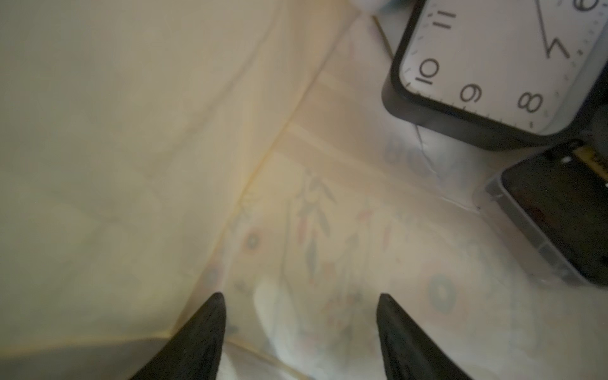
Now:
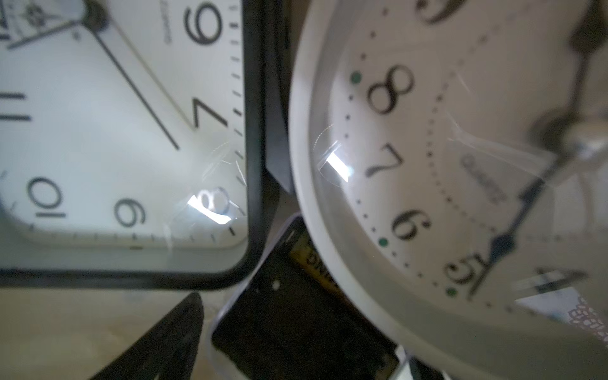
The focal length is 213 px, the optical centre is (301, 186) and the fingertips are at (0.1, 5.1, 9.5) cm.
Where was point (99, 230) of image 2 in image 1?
[444, 97]
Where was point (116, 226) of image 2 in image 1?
[457, 98]
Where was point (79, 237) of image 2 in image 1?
[431, 98]
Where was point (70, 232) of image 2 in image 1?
[427, 94]
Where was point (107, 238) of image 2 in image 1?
[447, 103]
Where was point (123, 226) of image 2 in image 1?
[461, 99]
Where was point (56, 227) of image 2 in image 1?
[421, 88]
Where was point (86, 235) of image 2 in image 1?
[435, 98]
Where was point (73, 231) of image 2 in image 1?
[429, 94]
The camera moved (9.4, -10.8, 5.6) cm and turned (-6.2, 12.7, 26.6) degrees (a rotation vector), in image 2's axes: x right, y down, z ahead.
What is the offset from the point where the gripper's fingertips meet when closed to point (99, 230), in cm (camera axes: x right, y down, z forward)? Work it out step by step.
In image 1: (444, 97)
Lens distortion: small
Without the rotation = (444, 97) rotated by (6.2, -12.7, -26.6) degrees = (336, 35)
Shift in x = 336 - 99 = 237 px
Pixels from centre = 336 - 301 = 35 px
Depth = (focal length × move right - pixels from centre × move ahead) / shift = (213 × 9.4 - 35 × 5.6) / 237 = (2002.2 - 196) / 237 = 1806.2 / 237 = 7.6 cm
Right of the camera = (x - centre x) × depth / focal length = (99 - 301) × 7.6 / 213 = -7.2 cm
Down from the camera = (y - centre y) × depth / focal length = (230 - 186) × 7.6 / 213 = 1.6 cm
From the fingertips = (right, down, depth) - fingertips = (-7.2, 1.6, 7.6) - (0.1, 5.1, 9.5) = (-7.3, -3.5, -1.9) cm
Is that point where the fingertips would close? no
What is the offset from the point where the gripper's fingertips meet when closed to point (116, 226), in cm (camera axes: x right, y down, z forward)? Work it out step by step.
In image 1: (457, 98)
Lens distortion: small
Without the rotation = (457, 98) rotated by (6.2, -12.7, -26.6) degrees = (347, 32)
Shift in x = 347 - 116 = 231 px
Pixels from centre = 347 - 301 = 46 px
Depth = (focal length × move right - pixels from centre × move ahead) / shift = (213 × 9.4 - 46 × 5.6) / 231 = (2002.2 - 257.6) / 231 = 1744.6 / 231 = 7.6 cm
Right of the camera = (x - centre x) × depth / focal length = (116 - 301) × 7.6 / 213 = -6.6 cm
Down from the camera = (y - centre y) × depth / focal length = (226 - 186) × 7.6 / 213 = 1.4 cm
From the fingertips = (right, down, depth) - fingertips = (-6.6, 1.4, 7.6) - (0.1, 5.1, 9.5) = (-6.7, -3.7, -1.9) cm
Is that point where the fingertips would close? no
